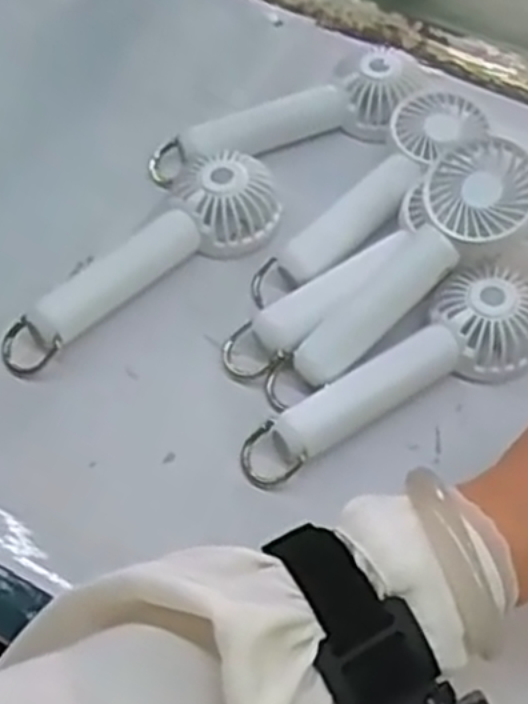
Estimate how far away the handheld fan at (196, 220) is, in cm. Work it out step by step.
Edge pixels: (1, 343), (274, 189)
Physical size: about 15.9 cm
Size in the image = sqrt((274 - 1)^2 + (343 - 189)^2) = 313 px
Focal length: about 970 px
Depth = focal length * physical size / size in the image = 970 * 15.9 / 313 = 49.3 cm
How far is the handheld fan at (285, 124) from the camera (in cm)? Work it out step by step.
Edge pixels: (159, 187), (422, 72)
Physical size: about 16.2 cm
Size in the image = sqrt((422 - 159)^2 + (187 - 72)^2) = 287 px
Depth = focal length * physical size / size in the image = 970 * 16.2 / 287 = 54.8 cm
